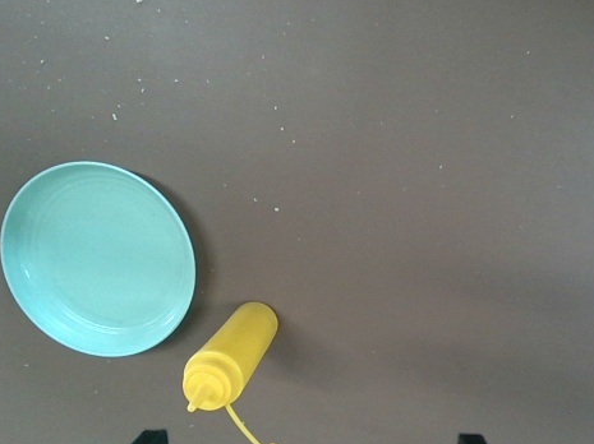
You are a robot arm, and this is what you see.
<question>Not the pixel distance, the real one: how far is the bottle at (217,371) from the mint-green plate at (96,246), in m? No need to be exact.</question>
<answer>About 0.23 m.</answer>
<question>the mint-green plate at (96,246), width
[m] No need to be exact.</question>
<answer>It measures about 0.20 m.</answer>
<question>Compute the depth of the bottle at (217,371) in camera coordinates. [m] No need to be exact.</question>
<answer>The depth is 0.37 m.</answer>
